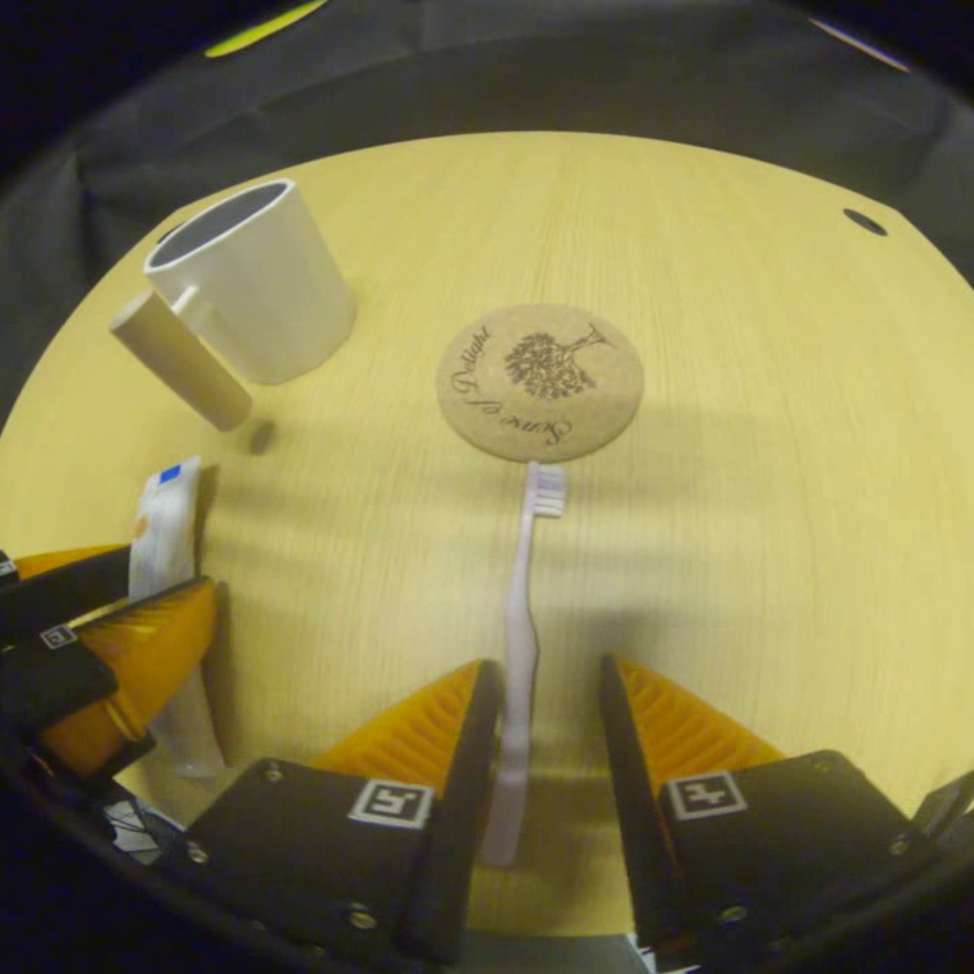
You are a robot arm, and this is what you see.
Question: If the robot was trying to centre the cup, did its aim overshoot to the right?
Answer: yes

Question: Between the cup and the image centre, which has the smaller pixel x-coordinate, the object or the centre?
Answer: the object

Question: On a centred gripper, which side is a bumper pad against the wooden handle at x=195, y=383 least needed, right or left?
Answer: right

Question: Which way should the wooden handle slide to reach the nearer side edge of the photo, right or left?
Answer: left

